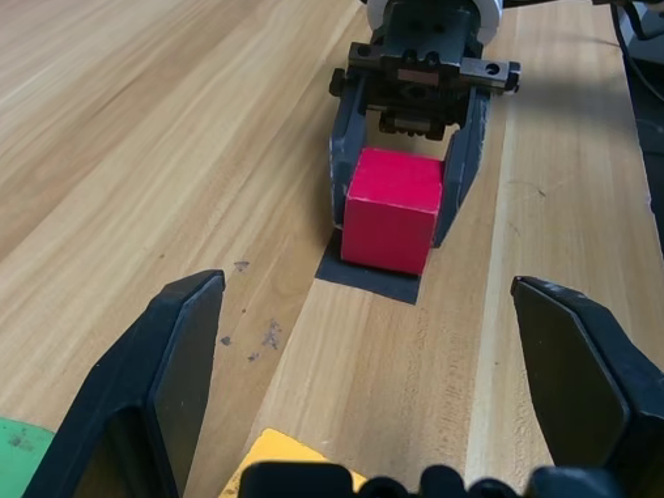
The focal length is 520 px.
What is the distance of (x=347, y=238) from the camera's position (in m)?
0.240

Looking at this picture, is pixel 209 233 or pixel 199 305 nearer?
pixel 199 305

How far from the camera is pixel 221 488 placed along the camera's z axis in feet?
0.570

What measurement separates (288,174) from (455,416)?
0.537 ft

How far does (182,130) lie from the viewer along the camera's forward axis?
1.048ft

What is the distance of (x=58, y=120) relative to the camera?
316mm

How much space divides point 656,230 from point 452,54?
0.154 meters

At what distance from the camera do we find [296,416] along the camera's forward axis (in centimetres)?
19.5

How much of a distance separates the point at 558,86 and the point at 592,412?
37.0cm

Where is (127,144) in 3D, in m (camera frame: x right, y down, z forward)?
(-0.120, -0.061, 0.305)

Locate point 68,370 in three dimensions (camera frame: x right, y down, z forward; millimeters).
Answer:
(-104, 48, 201)

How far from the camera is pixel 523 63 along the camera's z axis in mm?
418

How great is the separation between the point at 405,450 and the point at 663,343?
136 mm

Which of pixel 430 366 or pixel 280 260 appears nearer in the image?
pixel 430 366

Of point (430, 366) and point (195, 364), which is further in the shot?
point (430, 366)

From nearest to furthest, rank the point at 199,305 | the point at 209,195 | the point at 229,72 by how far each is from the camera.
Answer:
the point at 199,305, the point at 209,195, the point at 229,72

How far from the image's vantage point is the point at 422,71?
0.839 feet

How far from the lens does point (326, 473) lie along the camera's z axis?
0.203 feet

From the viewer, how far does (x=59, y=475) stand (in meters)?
0.065

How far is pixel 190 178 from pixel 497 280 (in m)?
0.173

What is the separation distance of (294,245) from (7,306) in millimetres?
130

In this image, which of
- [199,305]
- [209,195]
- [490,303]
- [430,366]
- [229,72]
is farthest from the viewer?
[229,72]

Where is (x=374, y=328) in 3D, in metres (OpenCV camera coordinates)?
(0.019, 0.035, 0.227)
